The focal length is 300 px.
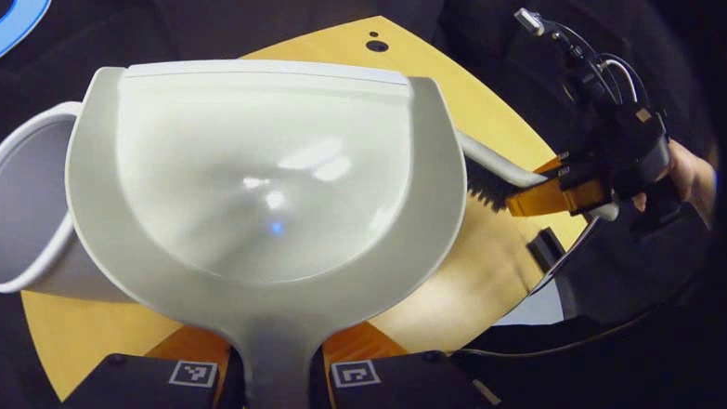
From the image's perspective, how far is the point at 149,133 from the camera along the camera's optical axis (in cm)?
12.3

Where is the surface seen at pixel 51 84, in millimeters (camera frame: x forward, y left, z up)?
(189, 386, 183)

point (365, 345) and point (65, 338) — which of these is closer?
point (365, 345)

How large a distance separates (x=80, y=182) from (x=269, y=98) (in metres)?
0.11

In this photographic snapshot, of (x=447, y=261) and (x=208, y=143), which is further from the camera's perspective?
(x=447, y=261)

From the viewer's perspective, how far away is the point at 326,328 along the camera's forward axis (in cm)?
11.1

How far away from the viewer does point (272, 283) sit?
0.14m

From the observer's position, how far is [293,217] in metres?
0.15

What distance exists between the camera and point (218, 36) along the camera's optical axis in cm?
32.7

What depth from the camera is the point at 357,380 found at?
0.07 m

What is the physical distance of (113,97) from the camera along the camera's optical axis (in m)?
0.11

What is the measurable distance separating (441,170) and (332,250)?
0.08 metres

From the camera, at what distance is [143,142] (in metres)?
0.12

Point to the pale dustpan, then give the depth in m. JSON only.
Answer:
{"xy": [273, 167], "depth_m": 0.152}

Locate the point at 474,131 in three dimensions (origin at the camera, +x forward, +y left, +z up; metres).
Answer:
(0.433, -0.182, 0.122)

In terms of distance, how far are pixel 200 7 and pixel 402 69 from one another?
347 millimetres

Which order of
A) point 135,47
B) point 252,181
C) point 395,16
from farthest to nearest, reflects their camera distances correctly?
point 395,16
point 135,47
point 252,181

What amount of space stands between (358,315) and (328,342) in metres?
0.02

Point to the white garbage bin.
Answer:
(18, 214)
